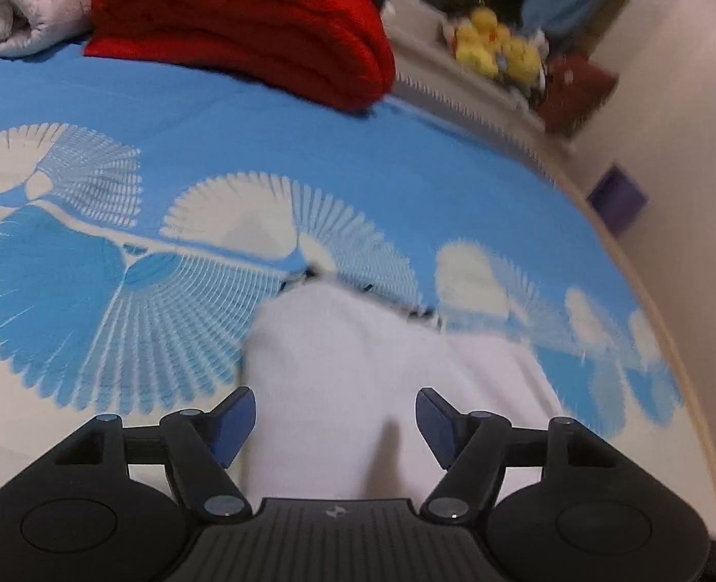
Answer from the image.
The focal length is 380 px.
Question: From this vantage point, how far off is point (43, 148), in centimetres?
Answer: Roughly 29.0 centimetres from the viewpoint.

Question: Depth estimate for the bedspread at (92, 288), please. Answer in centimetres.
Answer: It's 23.8 centimetres away.

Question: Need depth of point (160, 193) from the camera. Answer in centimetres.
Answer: 33.2 centimetres from the camera.

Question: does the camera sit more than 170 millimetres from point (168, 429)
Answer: No

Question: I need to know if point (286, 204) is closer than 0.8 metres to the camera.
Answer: Yes

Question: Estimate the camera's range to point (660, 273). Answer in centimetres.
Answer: 106.8 centimetres from the camera.

